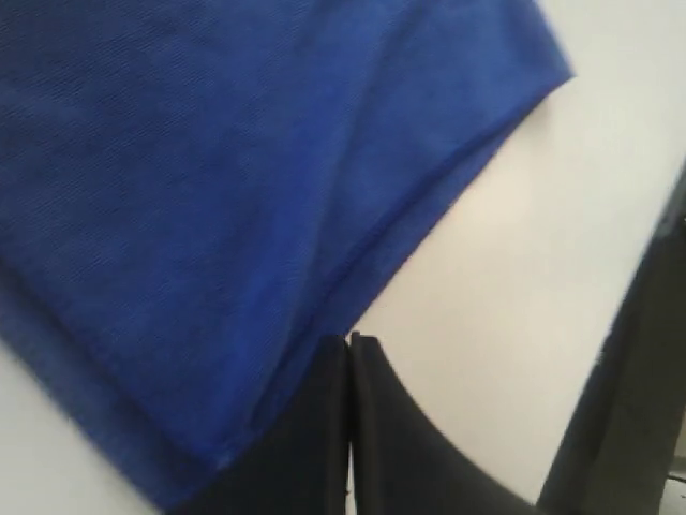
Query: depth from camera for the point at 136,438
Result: 18.1 cm.
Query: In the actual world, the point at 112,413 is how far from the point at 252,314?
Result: 5.8 cm.
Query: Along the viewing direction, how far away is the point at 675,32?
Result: 48.6 cm.
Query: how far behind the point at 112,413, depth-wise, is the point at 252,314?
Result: 2.8 cm.
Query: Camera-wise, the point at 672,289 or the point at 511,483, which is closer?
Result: The point at 511,483.
